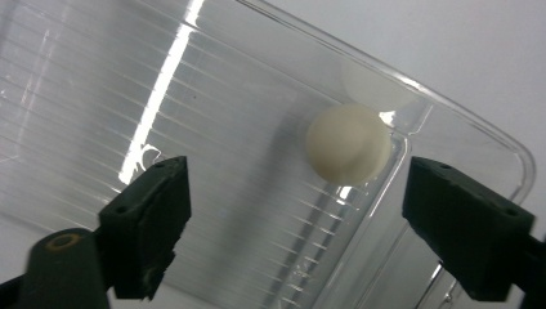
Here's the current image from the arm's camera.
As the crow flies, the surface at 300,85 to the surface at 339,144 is four centimetres.
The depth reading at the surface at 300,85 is sixteen centimetres.
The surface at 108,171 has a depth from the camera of seventeen centimetres.
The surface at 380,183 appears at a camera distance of seventeen centimetres.
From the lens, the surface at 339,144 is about fifteen centimetres away.
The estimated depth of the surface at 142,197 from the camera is seven centimetres.
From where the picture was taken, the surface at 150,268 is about seven centimetres away.
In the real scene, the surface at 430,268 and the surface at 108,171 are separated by twenty-two centimetres, point to point.
